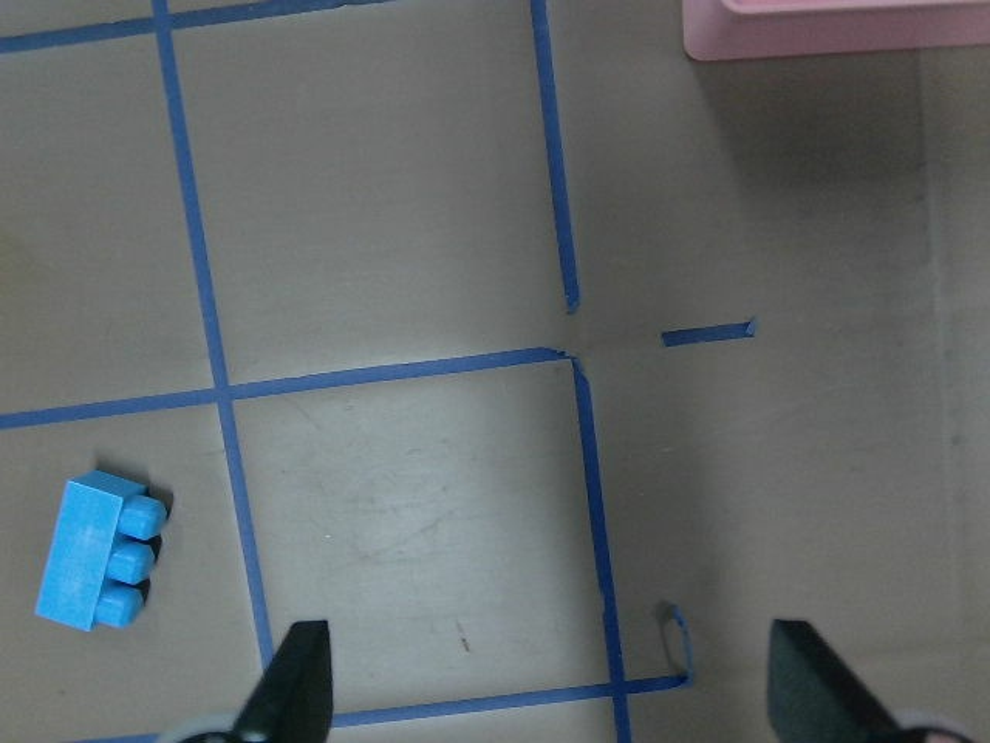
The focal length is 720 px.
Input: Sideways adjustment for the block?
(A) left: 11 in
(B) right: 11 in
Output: A
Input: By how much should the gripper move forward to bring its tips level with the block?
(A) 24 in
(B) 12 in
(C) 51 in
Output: B
